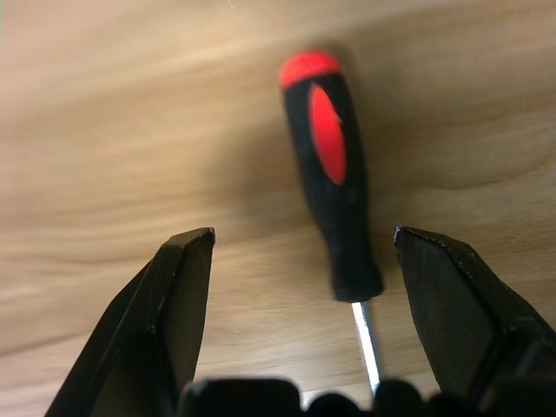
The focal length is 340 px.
1. Need depth of the thin screwdriver @ [334, 199] from the camera. Answer in a sentence.
The estimated depth of the thin screwdriver @ [334, 199] from the camera is 11.8 cm.
2. How much distance separates the camera from pixel [87, 260]? Answer in a sentence.
The depth at pixel [87, 260] is 15.4 cm.
3. dist pixel [446, 88] to the thin screwdriver @ [334, 199]? Answer in a sentence.
The direct distance between pixel [446, 88] and the thin screwdriver @ [334, 199] works out to 6.1 cm.
4. Give the depth of pixel [154, 173] relative to the camera. Answer in a sentence.
Pixel [154, 173] appears at a camera distance of 14.6 cm.
5. Say the depth of pixel [191, 14]. Answer in a sentence.
The camera is separated from pixel [191, 14] by 14.4 cm.
6. Find the depth of pixel [495, 288]. Answer in a sentence.
The camera is separated from pixel [495, 288] by 6.8 cm.
